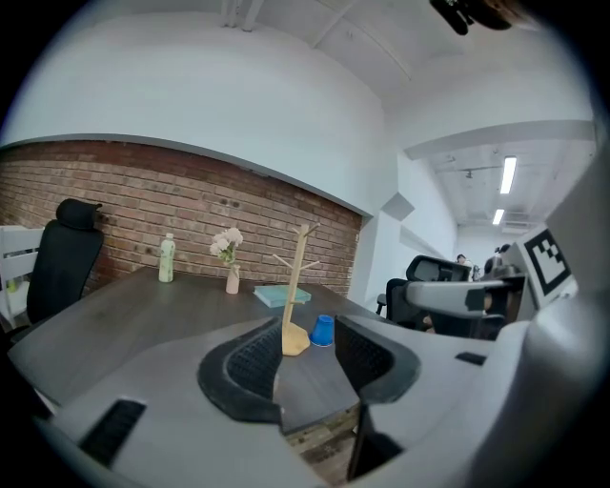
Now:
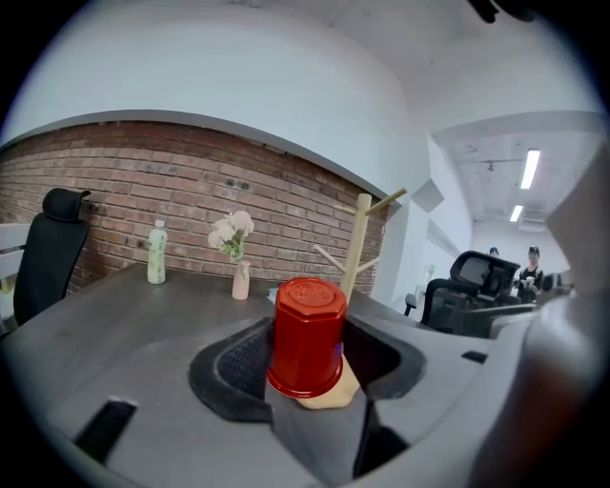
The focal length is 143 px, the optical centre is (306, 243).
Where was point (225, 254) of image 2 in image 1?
[220, 260]
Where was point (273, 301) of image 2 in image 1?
[259, 297]
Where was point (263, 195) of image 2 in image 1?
[251, 212]
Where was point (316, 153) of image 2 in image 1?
[293, 178]
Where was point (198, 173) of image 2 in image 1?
[198, 194]
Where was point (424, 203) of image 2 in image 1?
[395, 213]
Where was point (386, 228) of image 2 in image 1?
[360, 236]
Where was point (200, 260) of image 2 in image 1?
[199, 264]
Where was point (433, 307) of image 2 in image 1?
[393, 303]
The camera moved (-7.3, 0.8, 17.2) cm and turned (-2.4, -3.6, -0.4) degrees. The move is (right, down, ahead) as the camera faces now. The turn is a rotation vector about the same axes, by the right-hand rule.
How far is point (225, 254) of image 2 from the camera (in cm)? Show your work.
Match in image 1: (220, 260)
Lens distortion: too large to triangulate
Depth ≈ 63.2 cm
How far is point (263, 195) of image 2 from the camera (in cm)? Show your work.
Match in image 1: (251, 212)
Lens distortion: small
Without the rotation = (251, 212) rotated by (2.4, 3.6, 0.4) degrees = (261, 206)
Shift in y = 206 - 195 = 11 px
Pixels from centre = 206 - 243 = -37 px
Depth = (focal length · move down - pixels from centre · move ahead) / shift = (143 · 0.8 - (-37) · 17.2) / 11 = (114.4 - (-636.4)) / 11 = 750.8 / 11 = 68.3 cm
